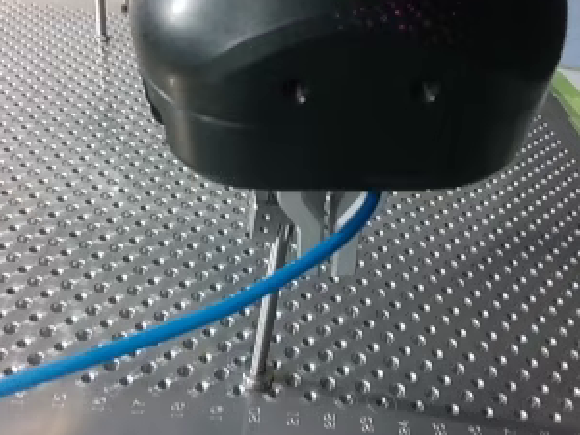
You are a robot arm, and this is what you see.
the spot at pixel (x=492, y=355) z-depth: 36.4 centimeters
depth of the spot at pixel (x=47, y=280): 36.3 centimeters
closer to camera (the spot at pixel (x=97, y=206) vs the spot at pixel (x=60, y=395)): the spot at pixel (x=60, y=395)
